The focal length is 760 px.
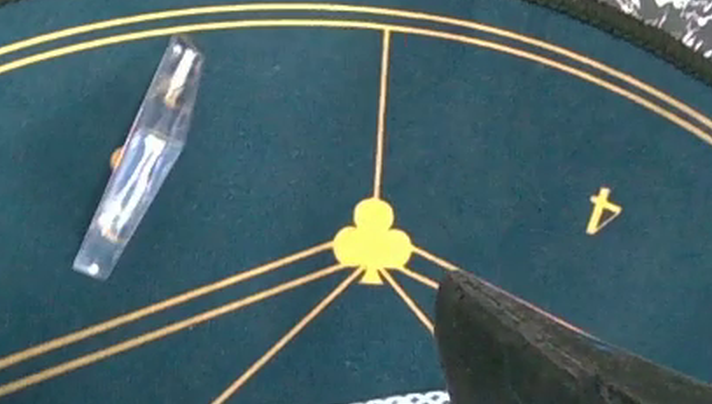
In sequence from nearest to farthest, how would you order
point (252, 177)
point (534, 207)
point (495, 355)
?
point (495, 355), point (252, 177), point (534, 207)

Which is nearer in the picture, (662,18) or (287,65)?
(287,65)

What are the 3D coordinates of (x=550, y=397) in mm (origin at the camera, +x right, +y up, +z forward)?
(24, -25, 103)

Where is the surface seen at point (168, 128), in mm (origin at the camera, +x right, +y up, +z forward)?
(-52, 20, 205)

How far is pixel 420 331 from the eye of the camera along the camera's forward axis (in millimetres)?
235

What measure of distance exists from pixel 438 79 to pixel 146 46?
89mm

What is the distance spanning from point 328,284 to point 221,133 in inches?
2.13

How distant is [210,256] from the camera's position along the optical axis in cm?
21.3

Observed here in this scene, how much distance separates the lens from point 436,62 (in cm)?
23.7

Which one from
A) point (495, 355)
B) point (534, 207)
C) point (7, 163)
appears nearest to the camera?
point (495, 355)

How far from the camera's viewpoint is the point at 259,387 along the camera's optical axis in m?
0.218

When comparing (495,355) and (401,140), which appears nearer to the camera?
(495,355)

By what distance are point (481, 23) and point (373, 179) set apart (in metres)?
0.060

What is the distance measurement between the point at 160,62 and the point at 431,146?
0.279ft

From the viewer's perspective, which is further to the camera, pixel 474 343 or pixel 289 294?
pixel 289 294

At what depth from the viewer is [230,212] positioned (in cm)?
21.5

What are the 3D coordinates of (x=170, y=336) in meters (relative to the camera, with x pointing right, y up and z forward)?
(-0.053, -0.038, 0.209)

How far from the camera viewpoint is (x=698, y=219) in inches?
10.53

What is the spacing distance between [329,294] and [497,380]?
10.9 centimetres

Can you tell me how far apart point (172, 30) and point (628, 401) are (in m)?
0.162

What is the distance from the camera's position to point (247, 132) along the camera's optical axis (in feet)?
0.712

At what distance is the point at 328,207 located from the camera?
0.225 m

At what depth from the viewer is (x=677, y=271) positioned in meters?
0.265
